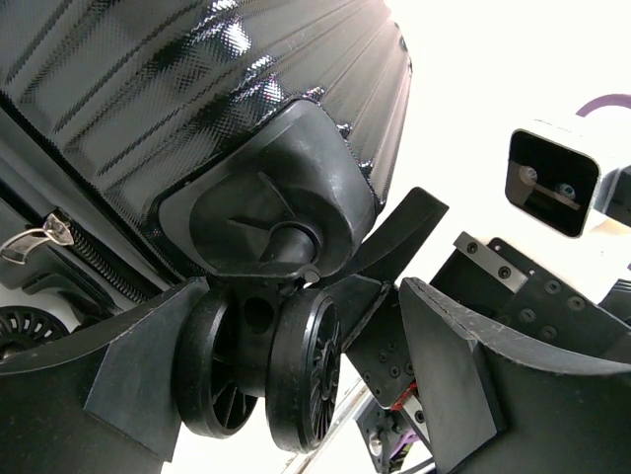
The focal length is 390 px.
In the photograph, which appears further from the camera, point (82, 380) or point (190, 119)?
point (190, 119)

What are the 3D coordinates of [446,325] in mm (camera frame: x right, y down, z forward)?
(33, 20, 95)

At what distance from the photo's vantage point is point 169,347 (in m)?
0.11

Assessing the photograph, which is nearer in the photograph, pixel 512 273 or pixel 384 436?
pixel 512 273

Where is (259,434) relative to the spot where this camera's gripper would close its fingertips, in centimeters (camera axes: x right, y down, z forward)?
(-4.2, 15.6, 19.9)

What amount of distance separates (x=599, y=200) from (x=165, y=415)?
0.17 meters

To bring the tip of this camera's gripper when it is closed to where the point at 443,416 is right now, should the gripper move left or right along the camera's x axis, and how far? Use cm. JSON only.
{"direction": "right", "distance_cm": 4.0}

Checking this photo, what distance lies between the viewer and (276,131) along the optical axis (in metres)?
0.12

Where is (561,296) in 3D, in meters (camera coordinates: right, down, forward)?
(0.102, 0.021, 0.154)

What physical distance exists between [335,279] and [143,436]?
0.10 m

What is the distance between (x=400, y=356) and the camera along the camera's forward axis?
0.624 feet

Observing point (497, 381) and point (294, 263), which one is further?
point (294, 263)

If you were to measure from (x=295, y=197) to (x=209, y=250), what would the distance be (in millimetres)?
41

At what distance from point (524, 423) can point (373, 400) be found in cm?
49.7

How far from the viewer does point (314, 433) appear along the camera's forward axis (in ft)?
0.37

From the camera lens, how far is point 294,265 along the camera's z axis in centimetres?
13.2

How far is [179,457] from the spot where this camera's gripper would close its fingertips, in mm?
214

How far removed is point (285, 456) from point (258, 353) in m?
0.30

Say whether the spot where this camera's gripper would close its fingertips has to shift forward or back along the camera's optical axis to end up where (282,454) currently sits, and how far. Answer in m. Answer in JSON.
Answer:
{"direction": "forward", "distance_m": 0.215}

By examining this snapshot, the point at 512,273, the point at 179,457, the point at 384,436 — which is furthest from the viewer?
the point at 384,436

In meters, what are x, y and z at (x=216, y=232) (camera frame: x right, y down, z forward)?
(-0.036, -0.004, 0.145)

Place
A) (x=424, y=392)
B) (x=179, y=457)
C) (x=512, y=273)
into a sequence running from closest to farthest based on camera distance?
(x=424, y=392) → (x=512, y=273) → (x=179, y=457)

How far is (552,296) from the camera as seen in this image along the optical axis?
15.7 centimetres

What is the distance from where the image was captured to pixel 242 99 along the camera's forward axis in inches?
4.67

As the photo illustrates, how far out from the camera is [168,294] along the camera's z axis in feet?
0.39

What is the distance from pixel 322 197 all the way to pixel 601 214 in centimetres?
11.7

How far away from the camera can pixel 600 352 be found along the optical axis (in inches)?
5.48
